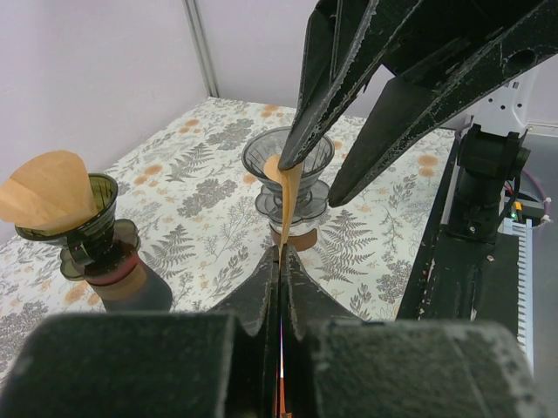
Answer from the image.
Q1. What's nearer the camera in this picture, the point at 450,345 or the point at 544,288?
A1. the point at 450,345

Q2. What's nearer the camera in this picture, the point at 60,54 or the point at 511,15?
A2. the point at 511,15

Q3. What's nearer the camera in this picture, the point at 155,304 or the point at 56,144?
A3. the point at 155,304

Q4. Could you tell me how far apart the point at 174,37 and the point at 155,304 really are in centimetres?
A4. 74.5 cm

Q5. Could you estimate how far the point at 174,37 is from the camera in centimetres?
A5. 90.7 cm

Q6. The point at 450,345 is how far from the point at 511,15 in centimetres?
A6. 12.0 cm

